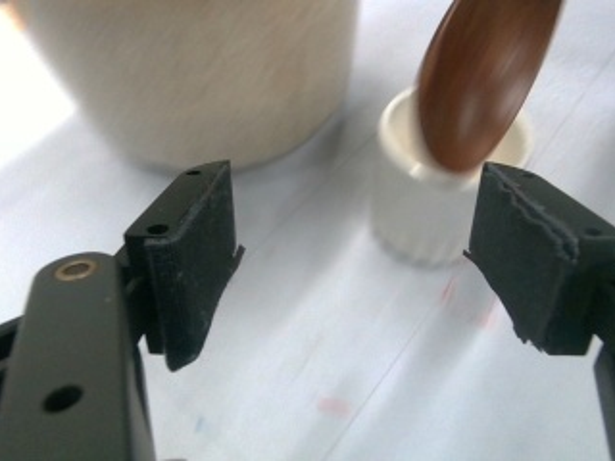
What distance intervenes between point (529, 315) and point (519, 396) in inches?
4.44

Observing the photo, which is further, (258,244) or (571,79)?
(571,79)

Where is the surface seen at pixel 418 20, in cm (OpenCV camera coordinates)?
(9.1, -17.2, 33.6)

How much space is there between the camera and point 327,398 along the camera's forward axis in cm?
18.3

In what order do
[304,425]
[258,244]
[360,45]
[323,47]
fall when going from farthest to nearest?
[360,45] > [258,244] > [323,47] > [304,425]

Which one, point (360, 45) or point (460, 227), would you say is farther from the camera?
point (360, 45)

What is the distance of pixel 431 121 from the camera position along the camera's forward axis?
153 mm

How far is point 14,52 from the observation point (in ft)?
1.117

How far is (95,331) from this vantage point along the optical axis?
62 millimetres

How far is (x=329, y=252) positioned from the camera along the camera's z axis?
224 mm

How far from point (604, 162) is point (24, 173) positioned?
0.358 metres

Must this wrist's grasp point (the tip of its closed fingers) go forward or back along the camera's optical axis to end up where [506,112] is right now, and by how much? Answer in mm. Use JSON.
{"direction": "forward", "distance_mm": 40}

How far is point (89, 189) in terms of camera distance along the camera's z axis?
0.256 meters

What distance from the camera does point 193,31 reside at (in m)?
0.162

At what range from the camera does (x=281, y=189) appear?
0.814ft

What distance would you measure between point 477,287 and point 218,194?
0.503ft

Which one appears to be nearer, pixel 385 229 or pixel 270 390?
pixel 270 390

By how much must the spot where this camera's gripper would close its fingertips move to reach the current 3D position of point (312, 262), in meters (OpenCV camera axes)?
(-0.007, 0.021, 0.114)

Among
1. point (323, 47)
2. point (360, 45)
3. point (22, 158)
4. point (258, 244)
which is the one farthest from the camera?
point (360, 45)

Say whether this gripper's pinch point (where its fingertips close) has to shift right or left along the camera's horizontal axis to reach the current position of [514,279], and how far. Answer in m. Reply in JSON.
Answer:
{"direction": "right", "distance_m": 0.038}

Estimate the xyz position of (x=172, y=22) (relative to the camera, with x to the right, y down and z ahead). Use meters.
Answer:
(-0.050, -0.078, 0.158)

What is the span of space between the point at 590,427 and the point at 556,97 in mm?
214

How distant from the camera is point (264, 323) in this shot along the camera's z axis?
0.204 m

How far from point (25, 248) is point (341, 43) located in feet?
0.666

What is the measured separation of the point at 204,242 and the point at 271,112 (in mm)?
131

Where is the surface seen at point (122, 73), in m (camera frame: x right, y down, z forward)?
(-0.079, -0.067, 0.181)

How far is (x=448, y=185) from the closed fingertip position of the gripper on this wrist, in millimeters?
70
